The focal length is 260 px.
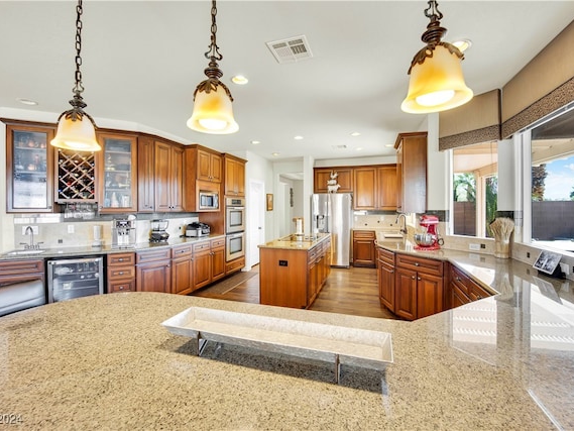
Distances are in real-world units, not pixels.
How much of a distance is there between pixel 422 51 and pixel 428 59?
0.04m

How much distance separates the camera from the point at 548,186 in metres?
2.30

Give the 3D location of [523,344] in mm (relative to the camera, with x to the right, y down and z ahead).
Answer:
(866, 473, 953)

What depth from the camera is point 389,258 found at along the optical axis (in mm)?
3290

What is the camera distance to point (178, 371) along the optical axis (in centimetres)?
79

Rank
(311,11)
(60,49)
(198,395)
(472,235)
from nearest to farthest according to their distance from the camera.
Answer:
(198,395) → (311,11) → (60,49) → (472,235)

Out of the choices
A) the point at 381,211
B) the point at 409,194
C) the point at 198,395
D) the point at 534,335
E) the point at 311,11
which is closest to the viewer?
the point at 198,395

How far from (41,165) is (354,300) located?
180 inches

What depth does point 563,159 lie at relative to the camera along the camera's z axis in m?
2.13

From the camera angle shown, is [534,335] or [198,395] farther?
[534,335]

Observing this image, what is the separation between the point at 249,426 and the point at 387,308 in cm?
328

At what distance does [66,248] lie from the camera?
3.37 metres

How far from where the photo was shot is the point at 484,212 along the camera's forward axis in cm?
299

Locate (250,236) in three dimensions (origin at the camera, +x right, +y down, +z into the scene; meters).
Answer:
(-0.84, 0.49, 6.02)

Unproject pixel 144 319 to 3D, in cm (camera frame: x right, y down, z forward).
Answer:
(-64, 47, 118)

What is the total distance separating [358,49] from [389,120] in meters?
1.89

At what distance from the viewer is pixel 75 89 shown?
137 centimetres

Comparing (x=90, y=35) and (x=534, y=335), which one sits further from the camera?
(x=90, y=35)

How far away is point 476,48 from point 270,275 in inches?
120

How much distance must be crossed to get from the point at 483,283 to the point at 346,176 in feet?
15.8

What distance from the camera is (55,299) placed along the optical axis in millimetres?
3039

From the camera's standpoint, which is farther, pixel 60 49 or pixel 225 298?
pixel 225 298

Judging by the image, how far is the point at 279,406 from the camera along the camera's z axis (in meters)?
0.64
